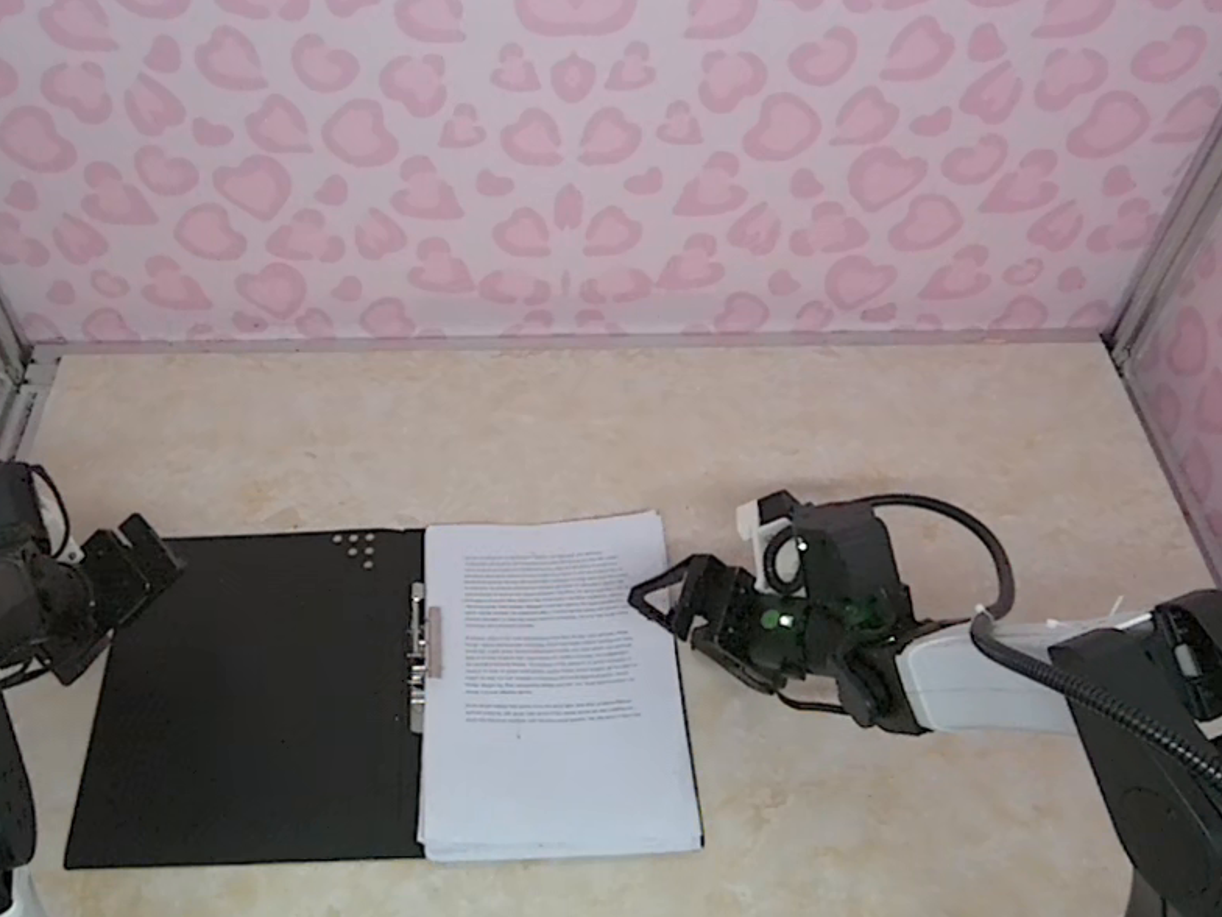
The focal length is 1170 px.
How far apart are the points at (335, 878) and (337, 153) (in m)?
0.64
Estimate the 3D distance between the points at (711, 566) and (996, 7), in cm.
53.5
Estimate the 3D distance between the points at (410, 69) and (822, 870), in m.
0.74
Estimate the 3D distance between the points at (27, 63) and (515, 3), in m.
0.43
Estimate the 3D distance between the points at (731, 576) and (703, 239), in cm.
41.8
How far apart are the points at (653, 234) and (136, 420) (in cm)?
55.7
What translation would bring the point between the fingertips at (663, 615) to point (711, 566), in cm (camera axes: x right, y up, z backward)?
2.6, 4.9, 8.3
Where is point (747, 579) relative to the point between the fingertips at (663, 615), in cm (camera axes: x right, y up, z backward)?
5.3, 4.0, 8.4
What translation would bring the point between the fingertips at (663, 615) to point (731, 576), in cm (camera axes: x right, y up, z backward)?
4.0, 4.3, 9.3
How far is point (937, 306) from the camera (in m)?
1.24
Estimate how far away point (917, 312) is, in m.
1.25
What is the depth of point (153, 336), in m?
1.26
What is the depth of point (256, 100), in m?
1.05
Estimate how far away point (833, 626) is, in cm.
83.4
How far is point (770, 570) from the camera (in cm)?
87.8
